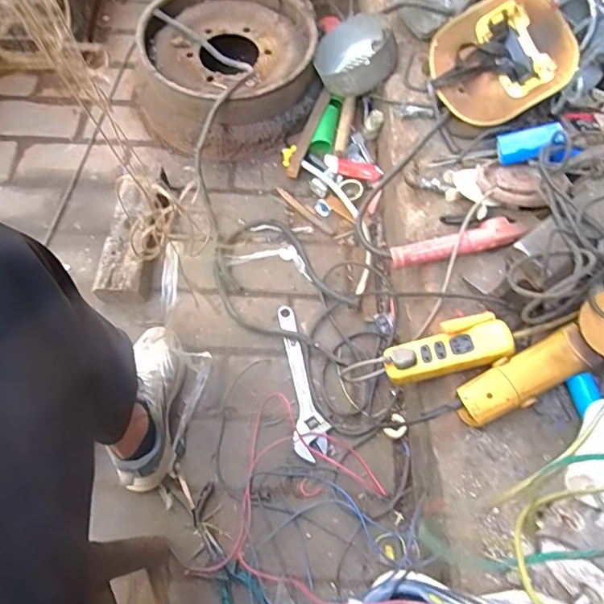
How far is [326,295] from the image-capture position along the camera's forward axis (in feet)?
3.261

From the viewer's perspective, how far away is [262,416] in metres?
0.886

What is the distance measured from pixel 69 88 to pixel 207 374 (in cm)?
85.3

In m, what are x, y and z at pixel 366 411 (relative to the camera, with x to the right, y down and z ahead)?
(0.117, 0.198, 0.894)

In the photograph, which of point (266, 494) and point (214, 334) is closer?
point (266, 494)

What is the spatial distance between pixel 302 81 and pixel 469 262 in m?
0.561

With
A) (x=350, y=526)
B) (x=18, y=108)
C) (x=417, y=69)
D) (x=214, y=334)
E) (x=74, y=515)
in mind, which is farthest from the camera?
(x=18, y=108)

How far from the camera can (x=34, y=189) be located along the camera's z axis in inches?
43.50

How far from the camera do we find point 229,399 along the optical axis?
891 mm

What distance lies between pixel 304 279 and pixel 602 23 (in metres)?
0.714

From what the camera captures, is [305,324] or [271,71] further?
[271,71]

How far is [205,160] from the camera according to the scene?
1.127 m

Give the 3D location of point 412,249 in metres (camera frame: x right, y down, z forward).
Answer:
(0.193, -0.092, 0.861)

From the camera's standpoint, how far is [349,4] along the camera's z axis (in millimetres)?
1418

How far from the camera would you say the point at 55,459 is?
0.448m

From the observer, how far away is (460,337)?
30.57 inches

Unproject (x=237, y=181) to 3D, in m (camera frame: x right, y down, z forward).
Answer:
(-0.149, -0.277, 1.126)

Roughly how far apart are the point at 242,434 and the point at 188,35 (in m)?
0.924

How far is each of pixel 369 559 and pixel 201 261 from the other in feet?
2.039

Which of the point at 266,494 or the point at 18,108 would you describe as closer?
the point at 266,494

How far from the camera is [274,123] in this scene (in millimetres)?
1109

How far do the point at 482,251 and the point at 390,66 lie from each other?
1.587 ft

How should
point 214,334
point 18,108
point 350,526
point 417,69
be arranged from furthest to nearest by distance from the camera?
point 18,108 → point 417,69 → point 214,334 → point 350,526
